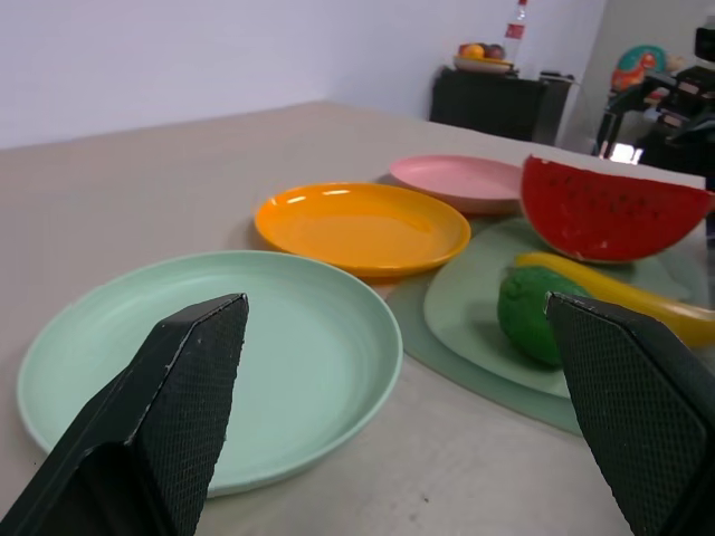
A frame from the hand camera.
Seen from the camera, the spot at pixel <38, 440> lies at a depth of 17.3 centimeters.
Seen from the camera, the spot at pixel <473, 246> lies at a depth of 40.0 centimeters.
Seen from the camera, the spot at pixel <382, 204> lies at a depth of 46.3 centimeters.
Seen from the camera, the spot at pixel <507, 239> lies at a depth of 41.8 centimeters.
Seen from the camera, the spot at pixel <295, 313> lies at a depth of 28.7 centimeters.
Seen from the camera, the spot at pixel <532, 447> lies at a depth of 21.6 centimeters.
